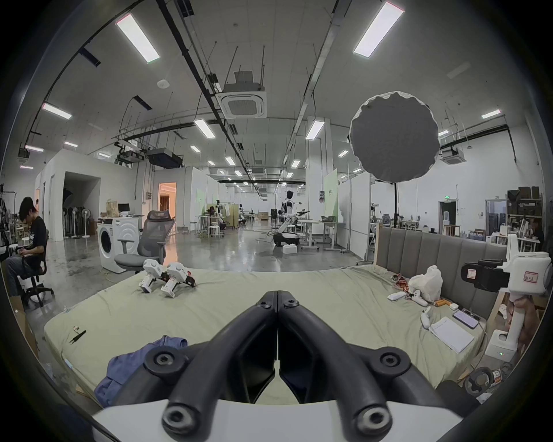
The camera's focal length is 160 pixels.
<question>Which lies at the greater depth: the spot at pixel (335, 202) or the spot at pixel (145, 186)?</question>
<answer>The spot at pixel (145, 186).</answer>
<question>Which lies at the greater depth: the spot at pixel (142, 285) or the spot at pixel (137, 247)?</question>
<answer>The spot at pixel (137, 247).</answer>
<question>Which lies at the greater depth: the spot at pixel (367, 247) or the spot at pixel (375, 300)?</question>
<answer>The spot at pixel (367, 247).</answer>
<question>How far is the spot at pixel (394, 150) from me, looking through this camera?</question>
<answer>1.07 m.</answer>
<question>Checking: how far is the spot at pixel (145, 186) from the spot at pixel (137, 247)?</question>
<answer>6.10 m.</answer>
